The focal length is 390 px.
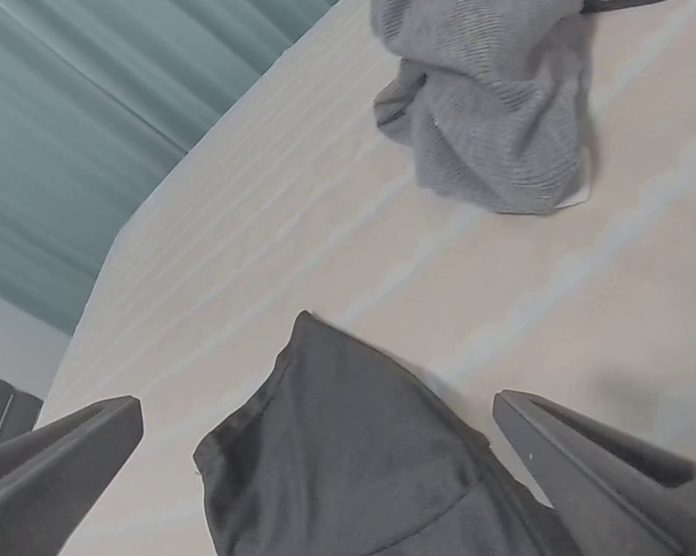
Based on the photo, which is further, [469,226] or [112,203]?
[112,203]

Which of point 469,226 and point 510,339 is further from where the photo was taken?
point 469,226

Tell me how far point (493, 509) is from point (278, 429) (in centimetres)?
14.2

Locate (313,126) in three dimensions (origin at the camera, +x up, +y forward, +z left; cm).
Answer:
(19.7, 48.1, 4.4)

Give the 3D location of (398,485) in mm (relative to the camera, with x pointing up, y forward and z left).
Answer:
(-90, 162, -23)

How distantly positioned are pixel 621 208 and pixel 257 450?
9.82 inches

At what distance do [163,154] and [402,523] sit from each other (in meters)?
1.611

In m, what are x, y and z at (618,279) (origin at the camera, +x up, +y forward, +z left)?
(-0.004, 0.155, -0.119)

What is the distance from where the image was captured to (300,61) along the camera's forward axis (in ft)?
2.485

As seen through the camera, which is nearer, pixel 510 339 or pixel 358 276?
pixel 510 339

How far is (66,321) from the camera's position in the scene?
212.4 centimetres

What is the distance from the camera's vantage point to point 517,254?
19.6cm

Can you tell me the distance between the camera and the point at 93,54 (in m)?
1.087

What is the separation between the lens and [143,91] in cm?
122.8

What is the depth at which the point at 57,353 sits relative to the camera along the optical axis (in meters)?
2.107

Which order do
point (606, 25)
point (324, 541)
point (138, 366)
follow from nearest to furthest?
point (324, 541)
point (606, 25)
point (138, 366)

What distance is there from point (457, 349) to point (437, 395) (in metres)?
0.024

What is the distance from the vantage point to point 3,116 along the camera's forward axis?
1.166 meters

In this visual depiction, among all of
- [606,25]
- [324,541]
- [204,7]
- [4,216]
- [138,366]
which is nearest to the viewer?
[324,541]

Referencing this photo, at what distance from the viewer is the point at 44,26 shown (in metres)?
0.962

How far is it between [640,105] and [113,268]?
1.163 meters

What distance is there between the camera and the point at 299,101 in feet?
1.913

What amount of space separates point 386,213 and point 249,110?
0.691 metres
